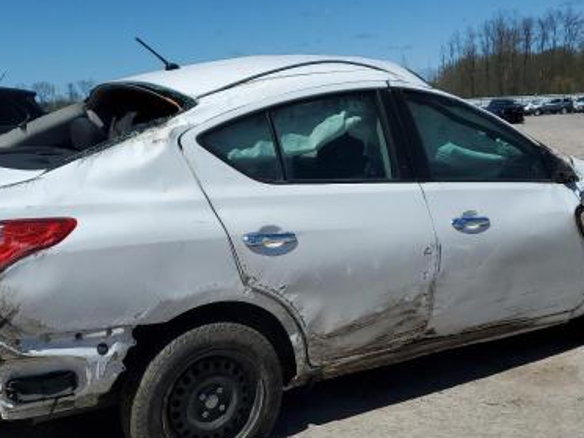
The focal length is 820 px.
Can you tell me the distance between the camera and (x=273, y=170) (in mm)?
3685

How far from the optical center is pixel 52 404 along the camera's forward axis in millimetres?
3187

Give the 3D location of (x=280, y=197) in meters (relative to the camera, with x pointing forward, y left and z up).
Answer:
(3.63, 0.05, 0.10)

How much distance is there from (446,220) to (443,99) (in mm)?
695

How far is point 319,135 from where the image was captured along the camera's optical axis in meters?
3.91

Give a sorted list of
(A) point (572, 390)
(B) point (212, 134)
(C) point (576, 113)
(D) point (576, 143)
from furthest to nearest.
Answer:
(C) point (576, 113), (D) point (576, 143), (A) point (572, 390), (B) point (212, 134)

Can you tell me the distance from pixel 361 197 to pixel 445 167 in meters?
0.60

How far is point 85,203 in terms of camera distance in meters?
3.23

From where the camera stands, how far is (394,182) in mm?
3992

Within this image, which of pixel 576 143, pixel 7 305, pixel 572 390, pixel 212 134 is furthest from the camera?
pixel 576 143

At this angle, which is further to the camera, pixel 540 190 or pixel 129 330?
pixel 540 190

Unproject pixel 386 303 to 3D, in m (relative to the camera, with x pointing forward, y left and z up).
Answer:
(3.91, -0.46, -0.41)

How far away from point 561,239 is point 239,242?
205 centimetres

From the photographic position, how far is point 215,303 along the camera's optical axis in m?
3.46

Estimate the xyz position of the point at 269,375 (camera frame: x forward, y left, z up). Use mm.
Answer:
(3637, 102, -703)

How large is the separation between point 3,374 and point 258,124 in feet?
5.02

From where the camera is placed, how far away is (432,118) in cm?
427

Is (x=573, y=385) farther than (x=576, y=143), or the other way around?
(x=576, y=143)

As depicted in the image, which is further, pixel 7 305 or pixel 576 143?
pixel 576 143

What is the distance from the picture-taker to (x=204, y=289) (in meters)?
3.37

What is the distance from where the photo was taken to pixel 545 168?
468 cm

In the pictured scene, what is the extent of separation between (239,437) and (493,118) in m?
2.25

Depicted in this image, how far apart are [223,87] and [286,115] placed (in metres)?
0.32
